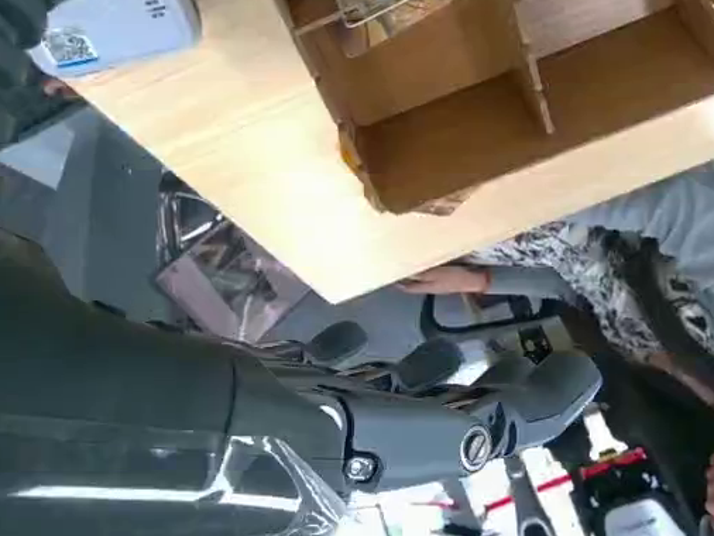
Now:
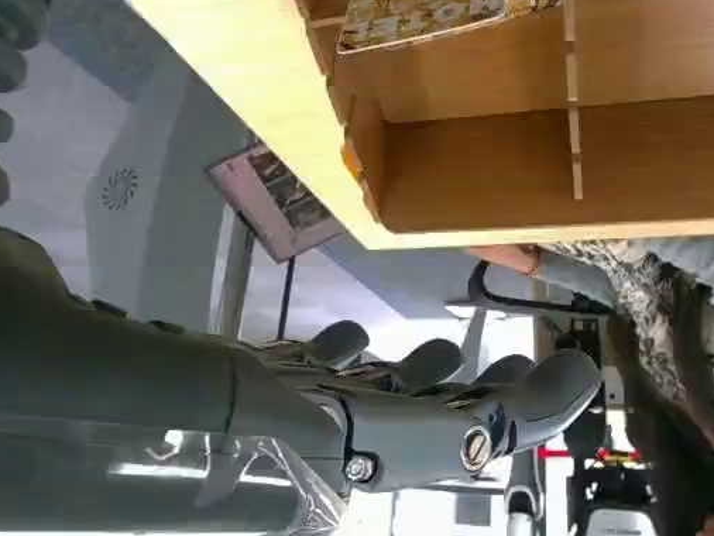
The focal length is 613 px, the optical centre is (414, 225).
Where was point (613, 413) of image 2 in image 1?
[591, 419]
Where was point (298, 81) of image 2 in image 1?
[254, 132]
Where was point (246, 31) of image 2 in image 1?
[198, 94]
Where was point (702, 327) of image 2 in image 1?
[657, 279]
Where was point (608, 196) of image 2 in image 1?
[571, 121]
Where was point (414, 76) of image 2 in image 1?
[378, 74]
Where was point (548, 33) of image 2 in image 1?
[482, 7]
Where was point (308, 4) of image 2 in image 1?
[289, 16]
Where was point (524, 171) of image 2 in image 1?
[494, 127]
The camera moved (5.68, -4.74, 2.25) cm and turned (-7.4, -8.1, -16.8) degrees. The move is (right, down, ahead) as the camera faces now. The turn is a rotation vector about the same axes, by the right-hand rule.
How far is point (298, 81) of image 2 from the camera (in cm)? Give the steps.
In image 1: (254, 132)
Lens distortion: small
Corrected for the turn = (254, 132) rotated by (7.4, 8.1, 16.8) degrees = (384, 22)
Shift in x = 384 − 298 = 86 px
Pixels from centre = 384 − 414 = -30 px
Depth = (focal length × move right − pixels from centre × move ahead) / shift = (613 × 5.68 − (-30) × 2.25) / 86 = (3481.84 − (-67.5)) / 86 = 3549.34 / 86 = 41.3 cm
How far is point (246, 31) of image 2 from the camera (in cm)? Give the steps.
In image 1: (198, 94)
Lens distortion: small
Corrected for the turn = (198, 94) rotated by (7.4, 8.1, 16.8) degrees = (342, -30)
Shift in x = 342 − 246 = 96 px
Pixels from centre = 342 − 414 = -72 px
Depth = (focal length × move right − pixels from centre × move ahead) / shift = (613 × 5.68 − (-72) × 2.25) / 96 = (3481.84 − (-162)) / 96 = 3643.84 / 96 = 38.0 cm
